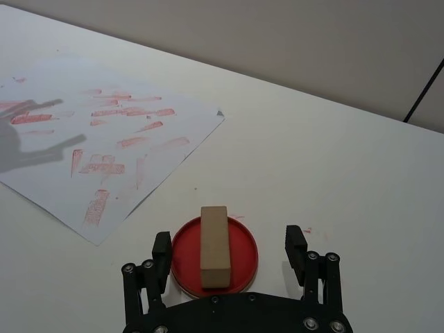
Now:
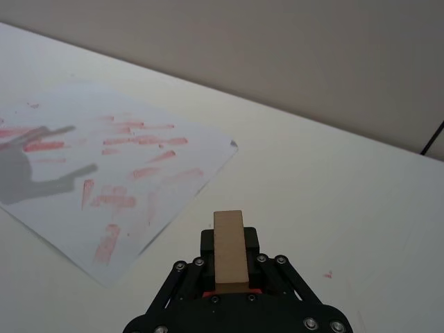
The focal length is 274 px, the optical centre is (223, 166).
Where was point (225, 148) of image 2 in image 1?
[211, 118]
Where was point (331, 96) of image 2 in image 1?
[317, 66]
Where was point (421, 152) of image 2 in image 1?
[404, 119]
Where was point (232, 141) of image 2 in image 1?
[219, 111]
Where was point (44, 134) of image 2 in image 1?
[31, 108]
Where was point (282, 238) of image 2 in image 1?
[266, 199]
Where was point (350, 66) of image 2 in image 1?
[335, 35]
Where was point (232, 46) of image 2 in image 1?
[218, 17]
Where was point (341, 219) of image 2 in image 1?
[323, 181]
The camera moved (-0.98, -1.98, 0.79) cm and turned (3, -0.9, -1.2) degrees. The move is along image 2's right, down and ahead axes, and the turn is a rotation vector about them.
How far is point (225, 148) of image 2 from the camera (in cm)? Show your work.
In image 1: (211, 118)
Lens distortion: small
With the camera's turn undone = (211, 118) rotated by (-3, 0.9, 1.2) degrees = (216, 132)
Disparity in y = 132 - 148 = -16 px
Pixels from centre = 132 - 166 = -34 px
Depth = (focal length * move down - pixels from centre * move ahead) / disparity = (274 * (-1.98) - (-34) * 0.79) / (-16) = (-542.52 - (-26.86)) / (-16) = -515.66 / (-16) = 32.2 cm
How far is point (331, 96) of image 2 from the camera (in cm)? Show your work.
In image 1: (317, 66)
Lens distortion: small
With the camera's turn undone = (317, 66) rotated by (-3, 0.9, 1.2) degrees = (322, 83)
Disparity in y = 83 - 96 = -13 px
Pixels from centre = 83 - 166 = -83 px
Depth = (focal length * move down - pixels from centre * move ahead) / disparity = (274 * (-1.98) - (-83) * 0.79) / (-13) = (-542.52 - (-65.57)) / (-13) = -476.95 / (-13) = 36.7 cm
